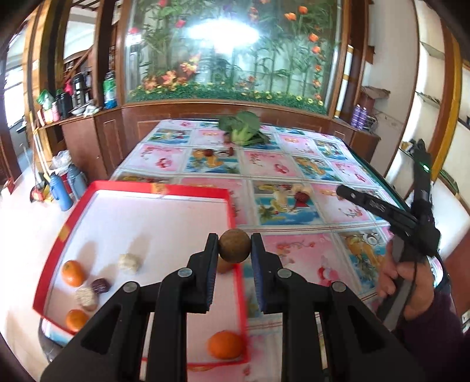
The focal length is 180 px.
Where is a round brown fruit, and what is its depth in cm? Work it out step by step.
Position in the image: (234, 245)
Edges: (235, 228), (235, 264)
Size in pixels = 264 − 228 = 36 px
Actual size ≈ 2.4 cm
Distance = focal length × actual size ÷ size in pixels = 180 × 2.4 ÷ 36 = 12.0 cm
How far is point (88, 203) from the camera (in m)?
0.25
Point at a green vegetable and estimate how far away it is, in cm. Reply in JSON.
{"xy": [242, 129], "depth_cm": 50.2}
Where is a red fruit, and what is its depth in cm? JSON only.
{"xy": [300, 196], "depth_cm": 34.5}
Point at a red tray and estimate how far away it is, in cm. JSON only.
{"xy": [153, 188], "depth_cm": 29.2}
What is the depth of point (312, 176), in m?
0.43
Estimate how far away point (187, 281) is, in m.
0.07
